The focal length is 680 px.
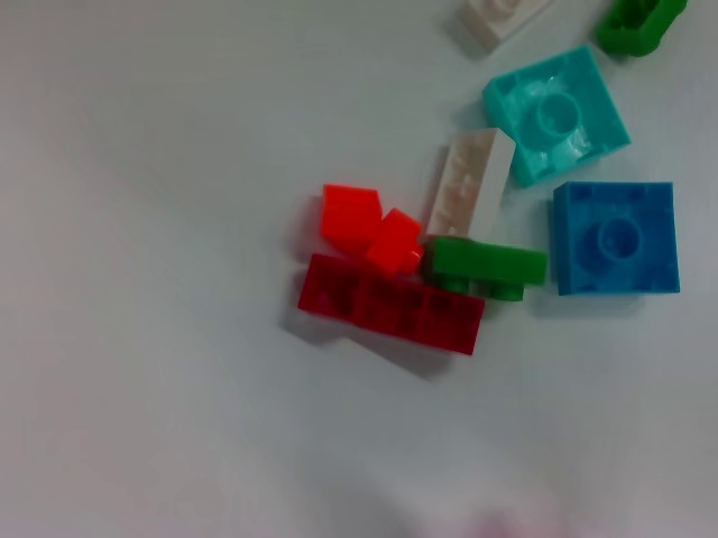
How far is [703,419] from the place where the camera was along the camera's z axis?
197 millimetres

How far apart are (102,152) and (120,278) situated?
0.034 m

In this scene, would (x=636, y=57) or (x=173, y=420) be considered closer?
(x=173, y=420)

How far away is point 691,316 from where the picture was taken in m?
0.200

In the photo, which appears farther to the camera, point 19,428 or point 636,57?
point 636,57

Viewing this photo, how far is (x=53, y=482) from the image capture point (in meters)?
0.173

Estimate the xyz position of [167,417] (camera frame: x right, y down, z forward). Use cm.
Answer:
(-4.8, 3.7, 17.9)

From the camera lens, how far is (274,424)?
182 mm

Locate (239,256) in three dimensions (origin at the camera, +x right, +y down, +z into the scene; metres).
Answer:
(-0.030, -0.005, 0.186)

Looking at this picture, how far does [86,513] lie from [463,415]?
0.101 m

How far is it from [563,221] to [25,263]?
14.3 centimetres

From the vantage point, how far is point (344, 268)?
17.9 cm

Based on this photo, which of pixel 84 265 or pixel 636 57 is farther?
pixel 636 57

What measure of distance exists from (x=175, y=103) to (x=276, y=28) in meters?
0.036

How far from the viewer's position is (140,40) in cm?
18.9

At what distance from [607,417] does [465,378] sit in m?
0.042

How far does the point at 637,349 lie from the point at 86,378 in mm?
151

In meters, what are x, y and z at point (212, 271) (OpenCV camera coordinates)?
(-0.037, -0.001, 0.184)

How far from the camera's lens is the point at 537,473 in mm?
189

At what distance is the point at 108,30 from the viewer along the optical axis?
0.617 feet

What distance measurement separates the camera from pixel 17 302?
177mm
